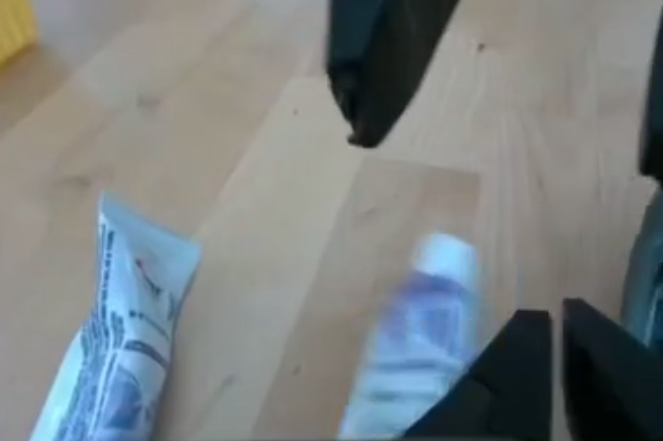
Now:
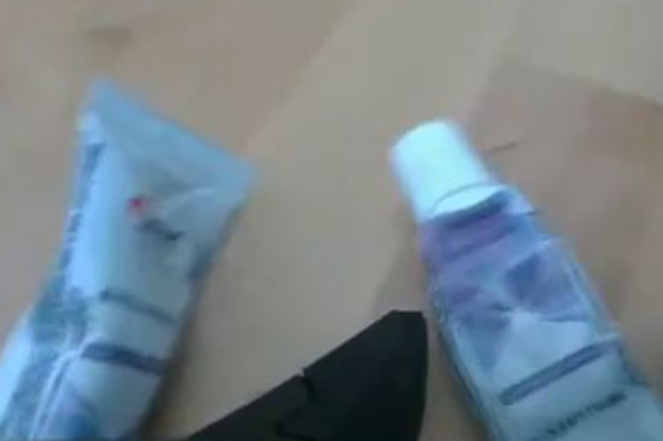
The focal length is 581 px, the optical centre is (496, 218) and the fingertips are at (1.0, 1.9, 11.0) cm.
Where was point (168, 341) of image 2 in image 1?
[167, 350]
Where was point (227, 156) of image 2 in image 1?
[180, 242]
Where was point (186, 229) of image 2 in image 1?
[164, 287]
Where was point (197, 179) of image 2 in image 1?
[165, 255]
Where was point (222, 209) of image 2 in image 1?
[183, 275]
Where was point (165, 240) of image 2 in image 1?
[154, 291]
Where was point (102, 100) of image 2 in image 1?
[107, 207]
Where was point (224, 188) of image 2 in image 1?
[180, 264]
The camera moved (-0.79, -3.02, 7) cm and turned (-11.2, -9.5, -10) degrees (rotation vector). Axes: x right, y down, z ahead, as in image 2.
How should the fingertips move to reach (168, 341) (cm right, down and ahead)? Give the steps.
In image 1: (167, 350)
Lens distortion: small
Corrected for the turn = (167, 350) rotated by (11.2, 9.5, 10) degrees = (281, 184)
Disparity in y = 184 - 341 = -157 px
Pixels from centre = 184 - 218 = -34 px
Depth = (focal length * move down - pixels from centre * move ahead) / disparity = (581 * (-3.02) - (-34) * 7) / (-157) = (-1754.62 - (-238)) / (-157) = -1516.62 / (-157) = 9.7 cm
Right of the camera = (x - centre x) * depth / focal length = (168 - 496) * 9.7 / 581 = -5.5 cm
Down from the camera = (y - centre y) * depth / focal length = (341 - 218) * 9.7 / 581 = 2.1 cm
From the fingertips = (right, down, depth) - fingertips = (-5.5, 2.1, 9.7) - (1.0, 1.9, 11.0) = (-6.5, 0.2, -1.3) cm
If I closed now, would that point be between the fingertips? no
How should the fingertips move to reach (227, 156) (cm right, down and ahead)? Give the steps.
In image 1: (180, 242)
Lens distortion: small
Corrected for the turn = (180, 242) rotated by (11.2, 9.5, 10) degrees = (301, 86)
Disparity in x = 301 - 227 = 74 px
Pixels from centre = 301 - 496 = -195 px
Depth = (focal length * move right - pixels from centre * move ahead) / disparity = (581 * (-0.79) - (-195) * 7) / 74 = (-458.99 - (-1365)) / 74 = 906.01 / 74 = 12.2 cm
Right of the camera = (x - centre x) * depth / focal length = (227 - 496) * 12.2 / 581 = -5.6 cm
Down from the camera = (y - centre y) * depth / focal length = (156 - 218) * 12.2 / 581 = -1.3 cm
From the fingertips = (right, down, depth) - fingertips = (-5.6, -1.3, 12.2) - (1.0, 1.9, 11.0) = (-6.6, -3.2, 1.2) cm
If I closed now, would that point be between the fingertips? no
